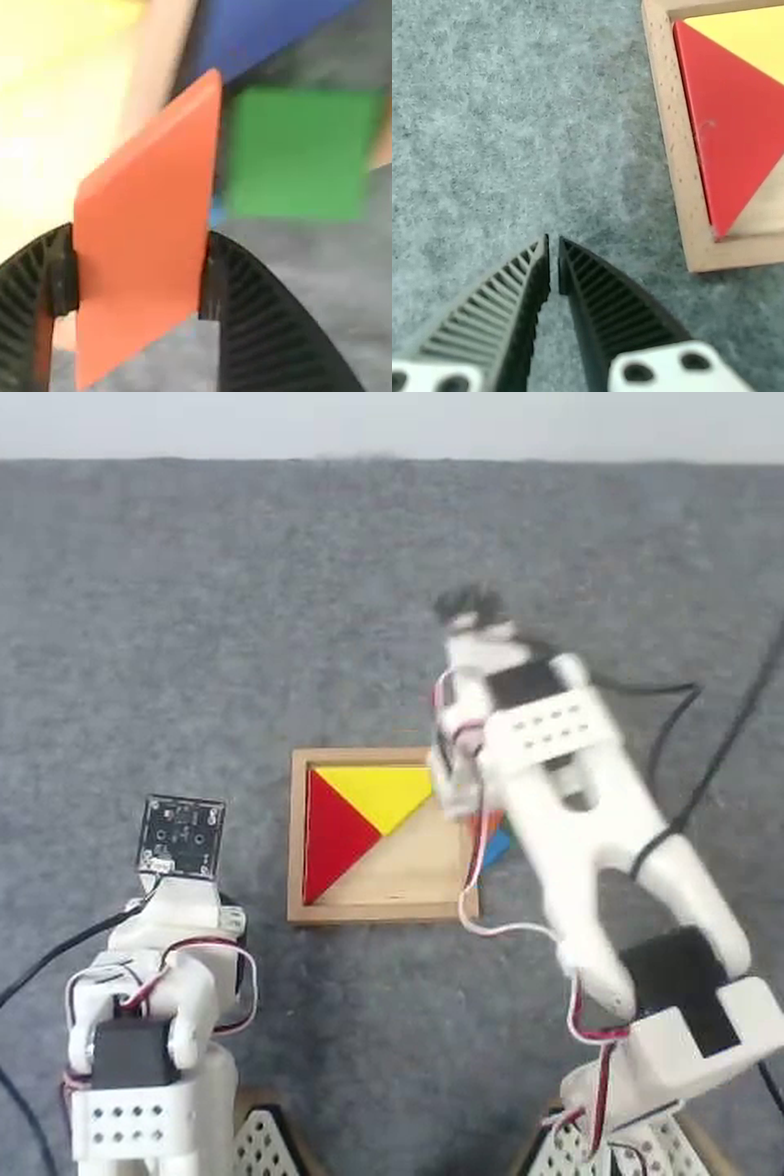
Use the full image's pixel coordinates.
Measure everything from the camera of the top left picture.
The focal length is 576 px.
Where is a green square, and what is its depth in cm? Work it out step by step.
Pixel: (298, 152)
Edge pixels: (296, 217), (302, 90)
Size in the image = sqrt((302 - 296)^2 + (217 - 90)^2) = 127 px
Physical size: about 3.6 cm
Distance = focal length * physical size / size in the image = 576 * 3.6 / 127 = 16.3 cm
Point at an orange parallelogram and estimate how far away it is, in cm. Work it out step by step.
Pixel: (143, 222)
Edge pixels: (73, 222), (206, 236)
Size in the image = sqrt((206 - 73)^2 + (236 - 222)^2) = 134 px
Physical size: about 2.7 cm
Distance = focal length * physical size / size in the image = 576 * 2.7 / 134 = 11.6 cm
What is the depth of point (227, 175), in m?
0.169
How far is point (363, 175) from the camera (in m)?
0.160
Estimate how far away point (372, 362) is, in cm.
19.2
